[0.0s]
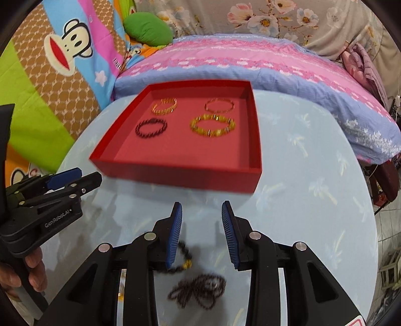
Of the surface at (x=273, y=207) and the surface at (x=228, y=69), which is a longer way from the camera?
the surface at (x=228, y=69)
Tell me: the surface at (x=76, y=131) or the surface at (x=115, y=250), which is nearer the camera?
the surface at (x=115, y=250)
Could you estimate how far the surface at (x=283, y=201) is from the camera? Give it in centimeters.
17.8 centimetres
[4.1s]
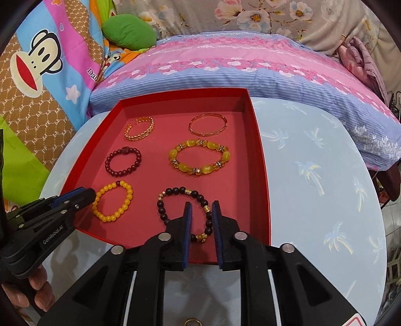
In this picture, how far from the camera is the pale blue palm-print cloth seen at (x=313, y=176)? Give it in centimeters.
16.9 centimetres
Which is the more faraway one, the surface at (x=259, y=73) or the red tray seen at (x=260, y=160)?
the surface at (x=259, y=73)
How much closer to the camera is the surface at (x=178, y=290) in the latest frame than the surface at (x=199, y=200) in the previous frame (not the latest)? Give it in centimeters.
7.5 centimetres
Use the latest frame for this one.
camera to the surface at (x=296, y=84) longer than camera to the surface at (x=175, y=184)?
yes
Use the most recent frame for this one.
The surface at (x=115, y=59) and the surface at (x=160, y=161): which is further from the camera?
the surface at (x=115, y=59)
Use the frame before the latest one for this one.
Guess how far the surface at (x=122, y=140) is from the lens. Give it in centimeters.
27.1 centimetres
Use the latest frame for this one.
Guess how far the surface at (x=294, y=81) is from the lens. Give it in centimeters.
27.5 centimetres
